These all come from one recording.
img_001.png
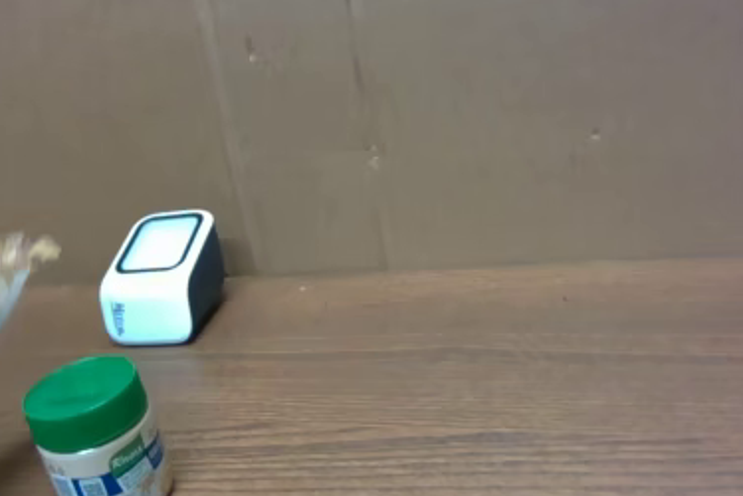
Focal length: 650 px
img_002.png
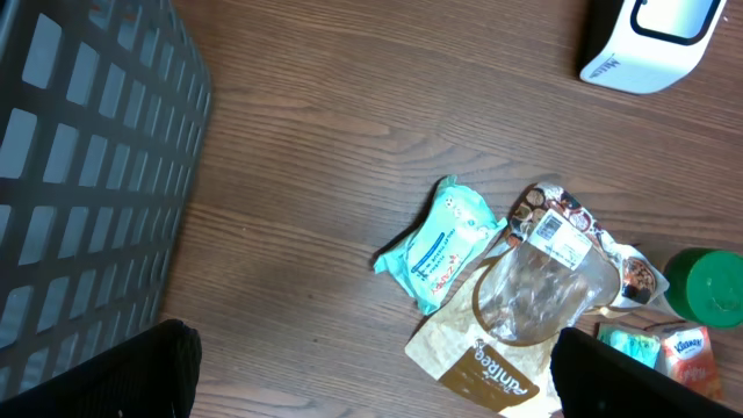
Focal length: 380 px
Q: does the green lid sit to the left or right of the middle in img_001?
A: left
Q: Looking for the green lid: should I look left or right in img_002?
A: right
